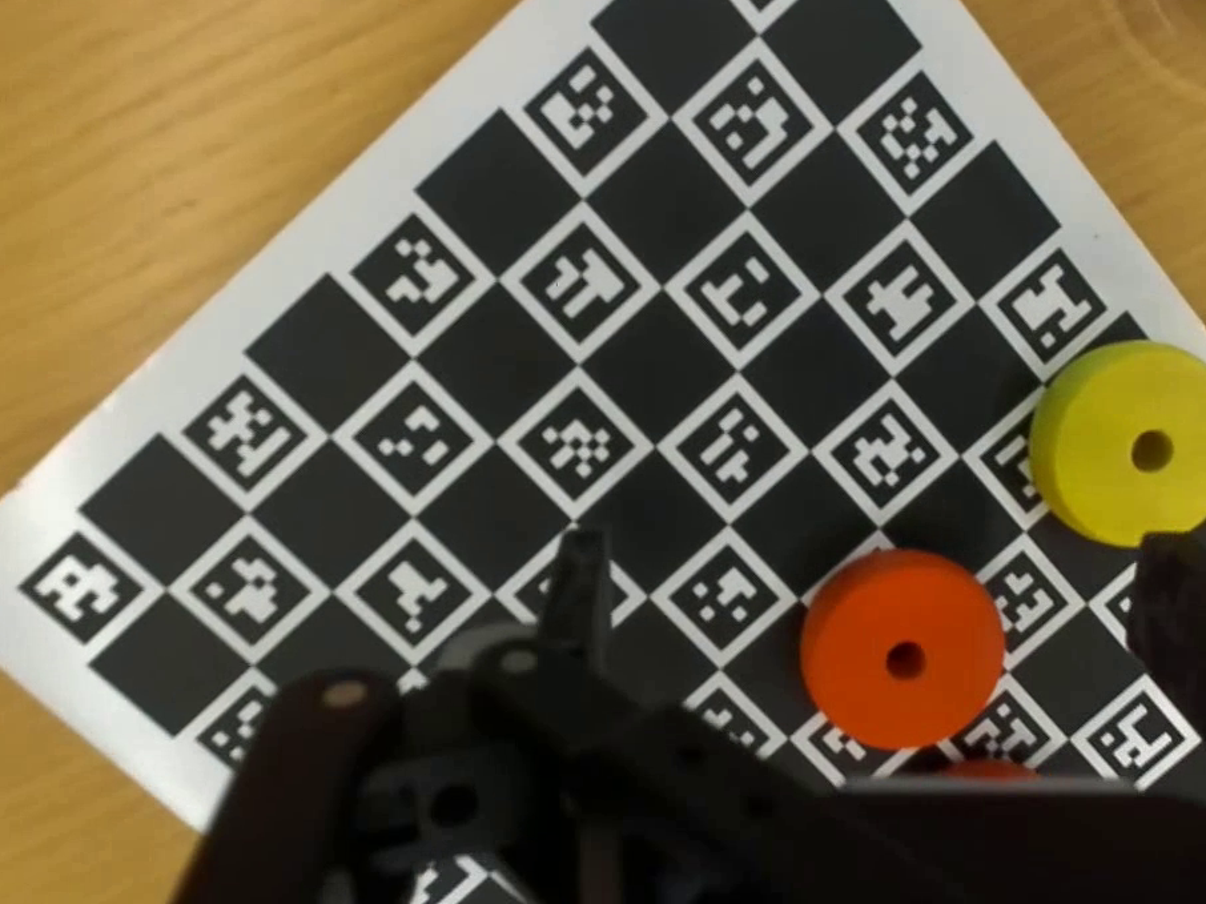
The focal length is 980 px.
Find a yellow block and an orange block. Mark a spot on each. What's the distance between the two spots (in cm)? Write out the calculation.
Yellow block: at (1136, 440), depth ≈ 17.8 cm
Orange block: at (901, 650), depth ≈ 18.2 cm
Gap in the image plane ≈ 5.7 cm
Depth gap = 18.2 − 17.8 = 0.4 cm
Straight-line distance = √(gap in the image plane² + depth gap²) = √(5.7² + 0.4²) = 5.7 cm
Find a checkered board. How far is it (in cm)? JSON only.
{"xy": [501, 344], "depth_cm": 16.9}
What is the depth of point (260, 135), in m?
0.172
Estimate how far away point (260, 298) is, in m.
0.164
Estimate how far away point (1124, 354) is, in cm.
16.9
